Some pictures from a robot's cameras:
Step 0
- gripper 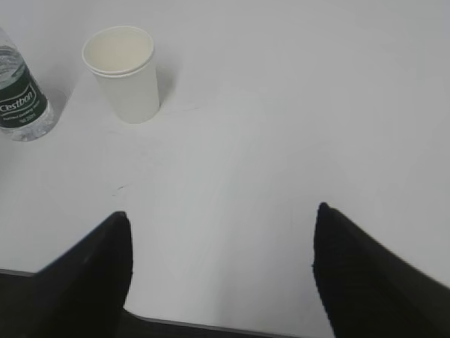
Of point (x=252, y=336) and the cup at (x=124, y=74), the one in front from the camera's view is point (x=252, y=336).
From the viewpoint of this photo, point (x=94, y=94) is 459 millimeters away.
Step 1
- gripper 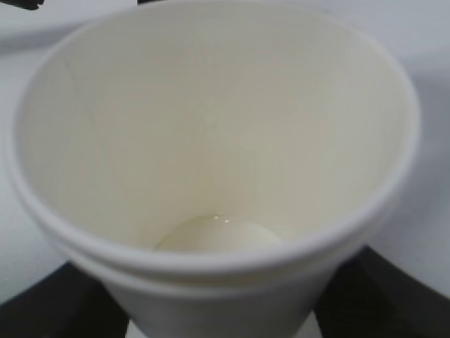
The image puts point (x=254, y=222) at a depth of 153 millimeters.
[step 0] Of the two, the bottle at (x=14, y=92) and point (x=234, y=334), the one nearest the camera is point (x=234, y=334).
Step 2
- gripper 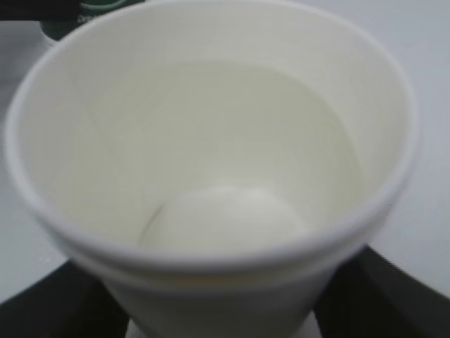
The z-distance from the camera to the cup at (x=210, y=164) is 143 millimeters.
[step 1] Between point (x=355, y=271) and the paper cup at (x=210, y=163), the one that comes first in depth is point (x=355, y=271).
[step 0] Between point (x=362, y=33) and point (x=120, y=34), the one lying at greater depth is point (x=362, y=33).
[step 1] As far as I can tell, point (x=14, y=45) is 360 millimeters from the camera.
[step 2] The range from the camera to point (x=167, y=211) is 149 millimeters.
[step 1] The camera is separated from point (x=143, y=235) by 137 millimeters.
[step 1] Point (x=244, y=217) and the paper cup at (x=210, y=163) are 31 millimeters apart.
